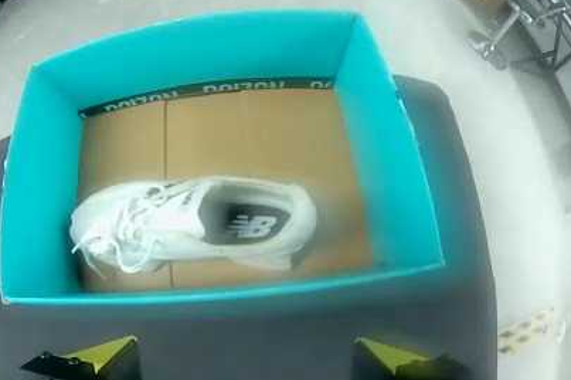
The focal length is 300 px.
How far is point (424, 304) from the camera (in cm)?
35.4
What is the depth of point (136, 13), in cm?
137.9
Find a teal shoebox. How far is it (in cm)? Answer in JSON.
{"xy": [254, 47], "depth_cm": 31.3}
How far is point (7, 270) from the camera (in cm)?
22.2
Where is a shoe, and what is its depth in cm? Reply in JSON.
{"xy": [135, 227], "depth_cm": 27.9}
